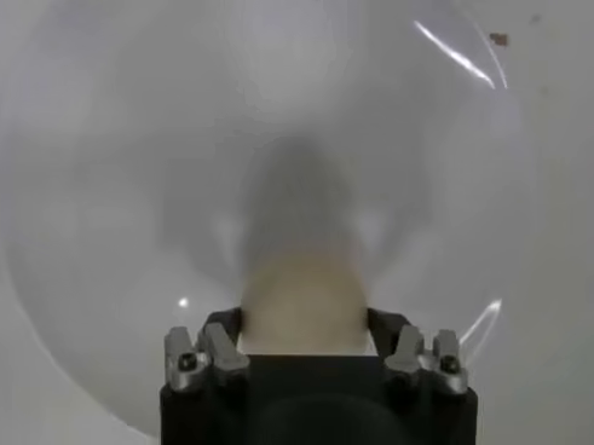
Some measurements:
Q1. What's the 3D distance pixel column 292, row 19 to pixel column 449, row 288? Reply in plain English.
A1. Roughly 199mm in a straight line.

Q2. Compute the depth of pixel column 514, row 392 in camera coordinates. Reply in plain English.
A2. That's 278mm.

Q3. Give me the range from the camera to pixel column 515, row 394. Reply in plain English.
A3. About 278mm from the camera.

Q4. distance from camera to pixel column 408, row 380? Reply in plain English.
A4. Its depth is about 147mm.

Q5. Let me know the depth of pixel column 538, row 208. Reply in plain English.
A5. 273mm from the camera.

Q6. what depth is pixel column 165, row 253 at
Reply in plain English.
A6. Pixel column 165, row 253 sits about 241mm away.

